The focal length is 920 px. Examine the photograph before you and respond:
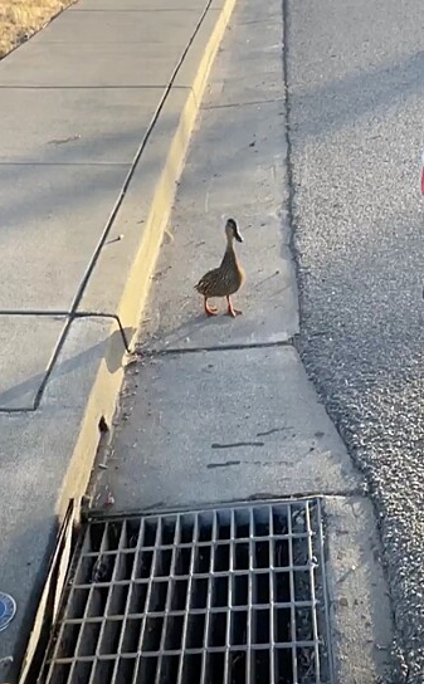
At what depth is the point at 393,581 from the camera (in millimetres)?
2751

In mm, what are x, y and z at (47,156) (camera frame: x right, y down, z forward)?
(-1069, -1203, 5966)

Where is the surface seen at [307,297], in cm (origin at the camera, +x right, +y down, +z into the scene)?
(46, -21, 443)

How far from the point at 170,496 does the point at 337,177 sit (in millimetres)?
3255

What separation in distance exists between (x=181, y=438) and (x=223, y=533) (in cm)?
50

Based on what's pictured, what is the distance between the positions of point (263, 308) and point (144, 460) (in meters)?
1.27

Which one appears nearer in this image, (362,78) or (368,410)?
(368,410)

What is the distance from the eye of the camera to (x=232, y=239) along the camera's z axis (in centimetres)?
429

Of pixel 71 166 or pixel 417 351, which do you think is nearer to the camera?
pixel 417 351

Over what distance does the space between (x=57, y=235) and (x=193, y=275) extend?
2.46 ft

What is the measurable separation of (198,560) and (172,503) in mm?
243

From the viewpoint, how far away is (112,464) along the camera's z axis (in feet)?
11.1

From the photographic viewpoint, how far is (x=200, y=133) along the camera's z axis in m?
6.88

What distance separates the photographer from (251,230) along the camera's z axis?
5.19 m

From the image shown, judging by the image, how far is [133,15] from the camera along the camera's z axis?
9.89 meters

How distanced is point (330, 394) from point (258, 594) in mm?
1034

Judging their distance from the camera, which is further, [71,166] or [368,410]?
[71,166]

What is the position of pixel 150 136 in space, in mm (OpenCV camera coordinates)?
(-412, -1374, 6159)

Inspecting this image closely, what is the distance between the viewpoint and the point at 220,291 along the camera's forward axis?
168 inches

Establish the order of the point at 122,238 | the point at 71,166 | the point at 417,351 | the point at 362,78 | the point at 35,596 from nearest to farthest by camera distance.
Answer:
the point at 35,596 → the point at 417,351 → the point at 122,238 → the point at 71,166 → the point at 362,78

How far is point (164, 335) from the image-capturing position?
4234 mm

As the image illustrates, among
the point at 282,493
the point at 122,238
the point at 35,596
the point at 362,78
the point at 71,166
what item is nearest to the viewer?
the point at 35,596

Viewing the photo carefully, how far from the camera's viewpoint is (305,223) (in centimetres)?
522
